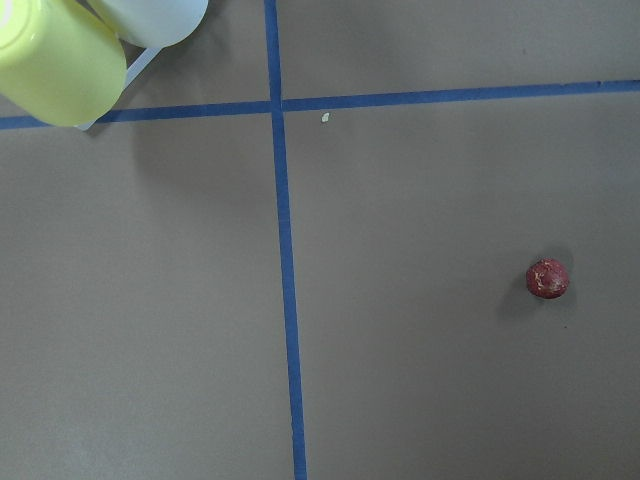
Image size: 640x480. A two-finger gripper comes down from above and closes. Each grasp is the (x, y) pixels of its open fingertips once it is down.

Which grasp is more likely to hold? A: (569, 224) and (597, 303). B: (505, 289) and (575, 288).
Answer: B

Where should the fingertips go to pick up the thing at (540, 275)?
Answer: [[535, 310], [544, 245]]

